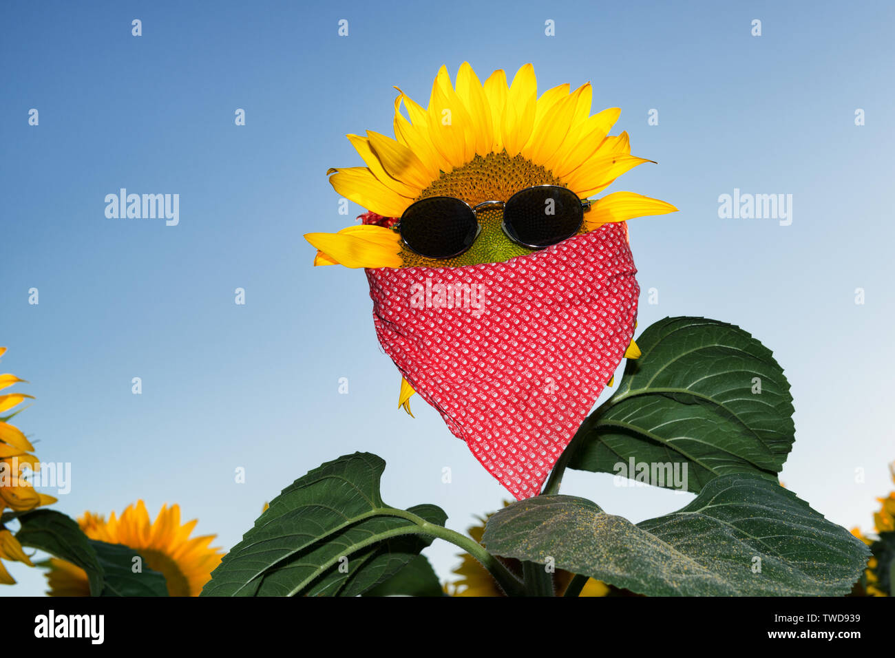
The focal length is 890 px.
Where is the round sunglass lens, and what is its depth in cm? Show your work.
Location: (438, 228)
Endpoints: (401, 228), (478, 226)
Span in the image = sqrt((478 - 401)^2 + (228 - 226)^2) = 77 px
Physical span ≈ 5.7 cm
Distance = focal length * physical span / span in the image = 890 * 5.7 / 77 = 65.9 cm
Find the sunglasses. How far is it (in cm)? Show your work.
Location: (518, 221)
Endpoints: (396, 230), (590, 207)
Span in the image = sqrt((590 - 396)^2 + (230 - 207)^2) = 195 px
Physical span ≈ 14.4 cm
Distance = focal length * physical span / span in the image = 890 * 14.4 / 195 = 65.7 cm
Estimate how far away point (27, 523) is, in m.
0.92
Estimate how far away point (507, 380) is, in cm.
60.9
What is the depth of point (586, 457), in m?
0.74
